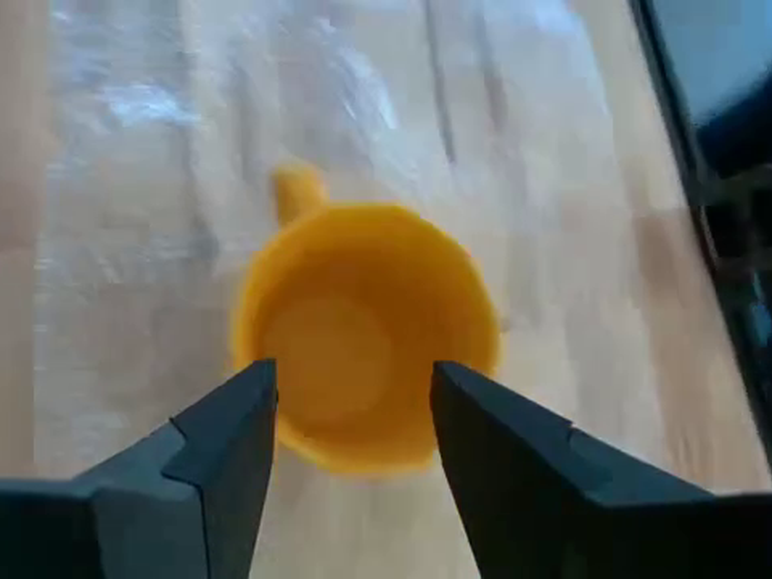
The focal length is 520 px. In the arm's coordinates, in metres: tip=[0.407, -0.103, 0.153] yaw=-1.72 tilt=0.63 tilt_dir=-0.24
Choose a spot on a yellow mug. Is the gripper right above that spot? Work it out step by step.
Yellow mug: at (377, 328)
Where the gripper would land: (311, 418)
Offset right in the image ≈ 0.031 m
Offset up in the image ≈ 0.042 m
Image right, in the arm's axes = (cos(yaw), sin(yaw)) = (cos(-1.72), sin(-1.72)) = (-0.149, -0.989)
Image up, in the arm's axes = (-sin(yaw), cos(yaw)) = (0.989, -0.149)
Move = offset right × image right + offset up × image up = 0.031 × (-0.149, -0.989) + 0.042 × (0.989, -0.149) = (0.037, -0.037) m
Target = tip + move = (0.407, -0.103) + (0.037, -0.037) = (0.444, -0.140) m
Length of the move = √(0.037² + (-0.037)²) = 0.052 m
Lined up (within 0.02 m)? 0.052 ≥ 0.02, so no
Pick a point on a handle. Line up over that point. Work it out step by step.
Handle: at (298, 185)
Where the gripper would land: (311, 418)
Offset right in the image ≈ -0.006 m
Offset up in the image ≈ 0.123 m
Image right, in the arm's axes = (cos(yaw), sin(yaw)) = (cos(-1.72), sin(-1.72)) = (-0.149, -0.989)
Image up, in the arm's axes = (-sin(yaw), cos(yaw)) = (0.989, -0.149)
Move = offset right × image right + offset up × image up = -0.006 × (-0.149, -0.989) + 0.123 × (0.989, -0.149) = (0.123, -0.012) m
Target = tip + move = (0.407, -0.103) + (0.123, -0.012) = (0.530, -0.115) m
Length of the move = √(0.123² + (-0.012)²) = 0.124 m
Lined up to begin with (within 0.02 m)? 0.124 ≥ 0.02, so no
